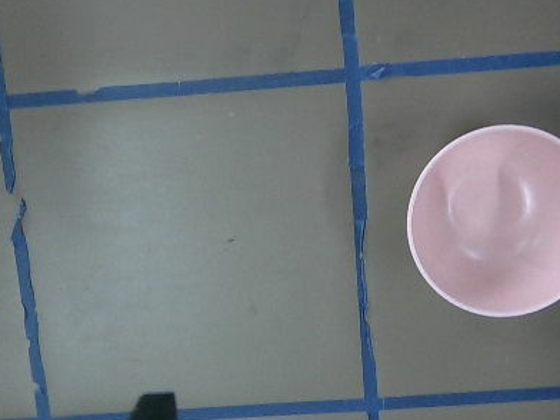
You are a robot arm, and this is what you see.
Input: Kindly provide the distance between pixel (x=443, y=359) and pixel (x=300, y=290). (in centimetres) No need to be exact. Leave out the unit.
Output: 11
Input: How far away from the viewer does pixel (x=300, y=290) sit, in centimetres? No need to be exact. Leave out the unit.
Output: 48
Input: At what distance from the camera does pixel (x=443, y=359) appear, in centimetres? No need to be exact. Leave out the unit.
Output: 48
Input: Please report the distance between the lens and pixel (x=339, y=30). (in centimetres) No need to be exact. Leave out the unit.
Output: 44
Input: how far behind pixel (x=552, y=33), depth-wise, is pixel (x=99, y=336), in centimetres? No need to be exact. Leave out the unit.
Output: 7
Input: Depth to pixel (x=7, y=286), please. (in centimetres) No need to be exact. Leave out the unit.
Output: 50
